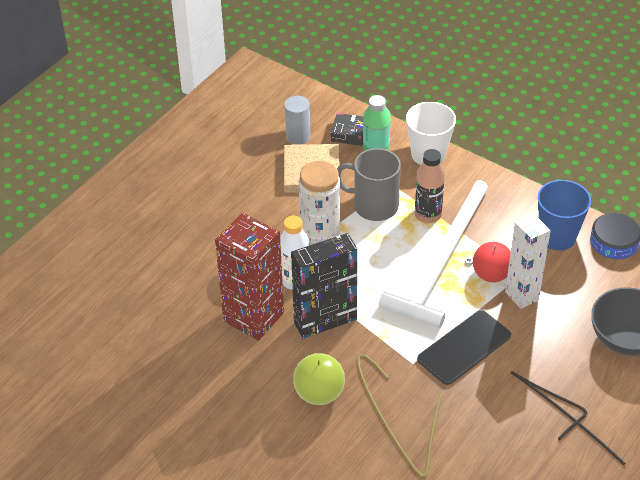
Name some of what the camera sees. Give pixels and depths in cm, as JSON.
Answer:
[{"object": "can", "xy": [615, 236], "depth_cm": 233.1}, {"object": "box", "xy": [347, 129], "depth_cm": 253.6}]

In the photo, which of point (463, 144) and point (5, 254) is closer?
point (5, 254)

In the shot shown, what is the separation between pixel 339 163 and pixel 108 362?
0.60 metres

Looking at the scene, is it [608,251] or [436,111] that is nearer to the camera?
[608,251]

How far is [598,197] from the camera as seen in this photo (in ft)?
12.05

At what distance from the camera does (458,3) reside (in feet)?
13.95

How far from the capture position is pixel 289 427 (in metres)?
2.11

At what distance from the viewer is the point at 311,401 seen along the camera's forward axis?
2.11 metres

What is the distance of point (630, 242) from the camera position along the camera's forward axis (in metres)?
2.32

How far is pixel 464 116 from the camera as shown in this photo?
3898 millimetres

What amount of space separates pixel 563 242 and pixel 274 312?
52.0cm

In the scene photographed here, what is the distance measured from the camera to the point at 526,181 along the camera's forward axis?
2.47 m

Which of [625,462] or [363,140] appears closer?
[625,462]

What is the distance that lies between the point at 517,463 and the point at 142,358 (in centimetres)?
62.7

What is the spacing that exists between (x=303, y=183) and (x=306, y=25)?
199.7cm

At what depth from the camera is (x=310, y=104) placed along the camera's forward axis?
2.62m

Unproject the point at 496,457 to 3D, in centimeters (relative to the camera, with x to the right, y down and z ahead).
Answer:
(27.1, 33.4, 207.2)

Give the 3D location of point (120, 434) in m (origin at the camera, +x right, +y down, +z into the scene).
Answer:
(-0.311, 0.304, 2.109)
